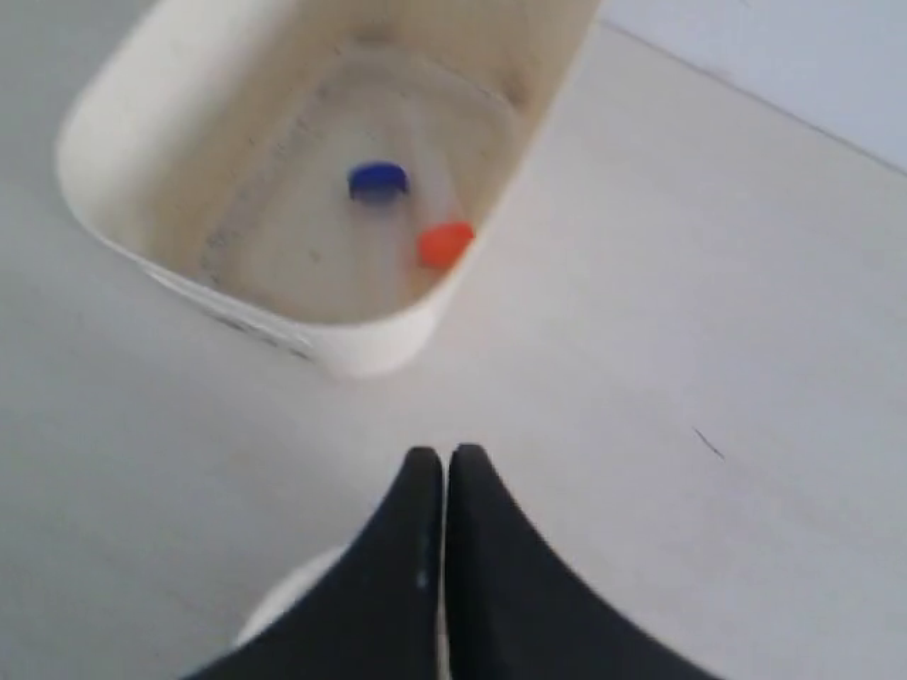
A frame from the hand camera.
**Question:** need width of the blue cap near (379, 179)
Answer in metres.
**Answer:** ~0.026 m

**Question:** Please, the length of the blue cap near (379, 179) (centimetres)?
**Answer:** ~3.8 cm

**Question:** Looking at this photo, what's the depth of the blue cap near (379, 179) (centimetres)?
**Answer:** ~43.2 cm

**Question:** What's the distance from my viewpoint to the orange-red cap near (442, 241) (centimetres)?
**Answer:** ~40.5 cm

